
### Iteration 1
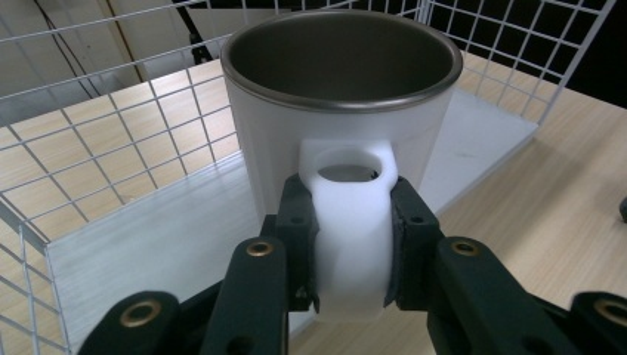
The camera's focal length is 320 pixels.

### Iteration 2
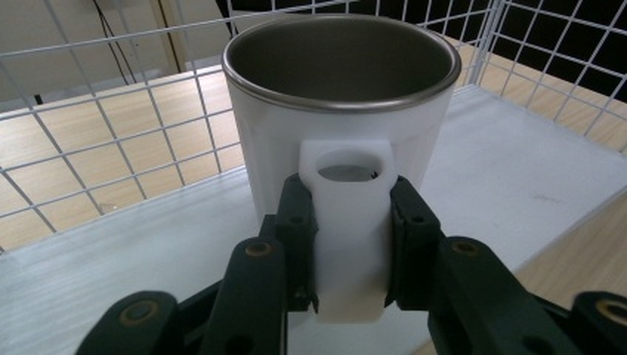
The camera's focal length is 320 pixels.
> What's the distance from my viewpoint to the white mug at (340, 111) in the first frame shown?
about 3.6 inches
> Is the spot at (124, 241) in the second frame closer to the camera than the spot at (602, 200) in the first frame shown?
yes
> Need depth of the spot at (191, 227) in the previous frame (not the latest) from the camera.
about 8.9 inches
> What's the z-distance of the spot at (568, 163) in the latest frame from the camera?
about 9.2 inches
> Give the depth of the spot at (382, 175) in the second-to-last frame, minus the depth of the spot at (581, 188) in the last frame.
-4.7 inches
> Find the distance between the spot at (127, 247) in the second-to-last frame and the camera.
about 8.4 inches
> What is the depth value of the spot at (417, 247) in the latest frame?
about 3.0 inches
